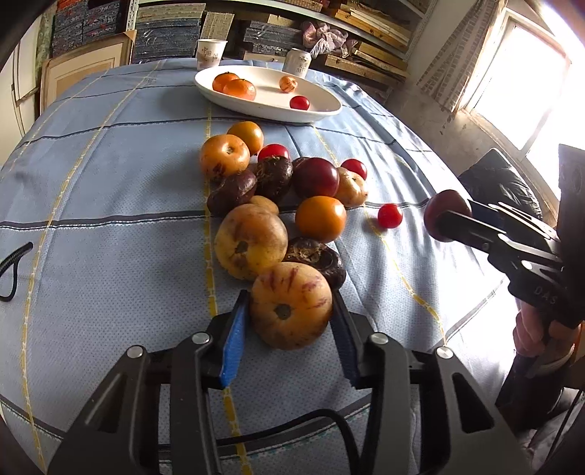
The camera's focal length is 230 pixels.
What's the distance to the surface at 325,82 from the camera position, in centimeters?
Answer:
57.0
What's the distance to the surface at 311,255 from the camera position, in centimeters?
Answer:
14.8
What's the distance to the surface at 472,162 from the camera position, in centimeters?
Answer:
103.8
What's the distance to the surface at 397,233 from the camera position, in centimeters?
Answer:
22.1
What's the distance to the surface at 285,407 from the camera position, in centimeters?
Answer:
9.5
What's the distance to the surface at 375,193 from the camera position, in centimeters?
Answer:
25.7
